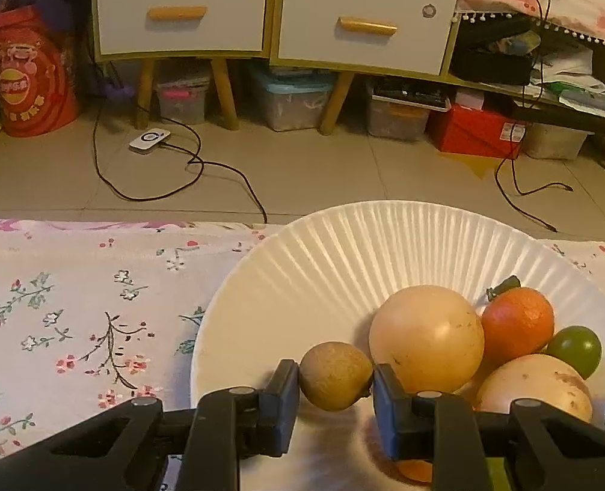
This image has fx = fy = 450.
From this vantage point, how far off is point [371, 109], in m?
1.014 m.
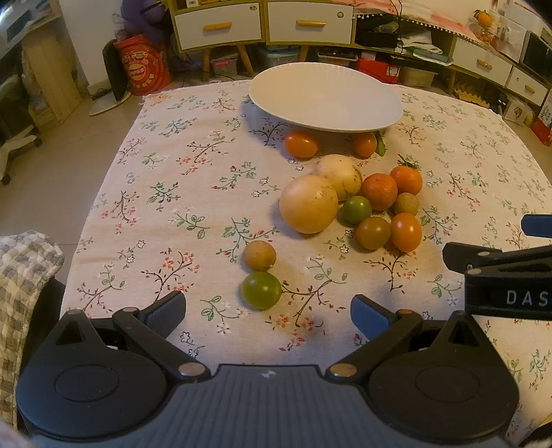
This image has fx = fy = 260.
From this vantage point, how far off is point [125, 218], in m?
0.246 m.
